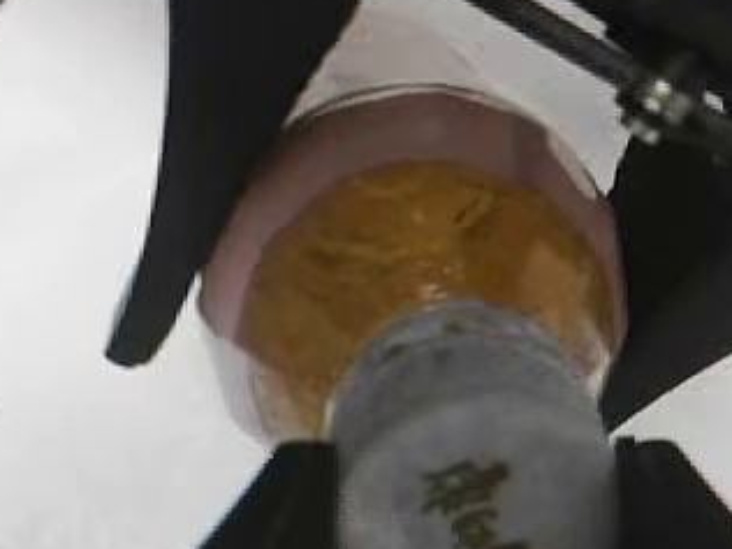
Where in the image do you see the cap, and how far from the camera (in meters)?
[473,503], 0.109 meters

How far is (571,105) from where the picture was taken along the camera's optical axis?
32.8 centimetres

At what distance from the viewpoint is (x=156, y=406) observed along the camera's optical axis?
33.6 cm

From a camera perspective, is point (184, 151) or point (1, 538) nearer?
point (184, 151)

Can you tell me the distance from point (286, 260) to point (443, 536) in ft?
0.177

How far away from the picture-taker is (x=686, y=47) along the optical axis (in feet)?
0.452

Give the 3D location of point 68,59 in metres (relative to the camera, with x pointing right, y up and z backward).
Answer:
(-0.077, 0.056, -0.310)

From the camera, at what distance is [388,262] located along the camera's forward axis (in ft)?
0.474

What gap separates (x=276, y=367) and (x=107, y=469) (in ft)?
0.657

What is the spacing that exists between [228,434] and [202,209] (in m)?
0.185

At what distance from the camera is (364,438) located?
0.364ft

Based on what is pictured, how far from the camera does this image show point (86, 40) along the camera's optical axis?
310 millimetres

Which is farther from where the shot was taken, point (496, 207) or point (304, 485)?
point (496, 207)

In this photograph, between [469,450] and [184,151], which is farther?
[184,151]

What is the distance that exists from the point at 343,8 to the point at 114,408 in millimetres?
209

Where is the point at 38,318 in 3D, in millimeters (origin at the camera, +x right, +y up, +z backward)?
(-89, -12, -325)

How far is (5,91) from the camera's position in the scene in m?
0.310

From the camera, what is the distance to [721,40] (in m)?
0.133
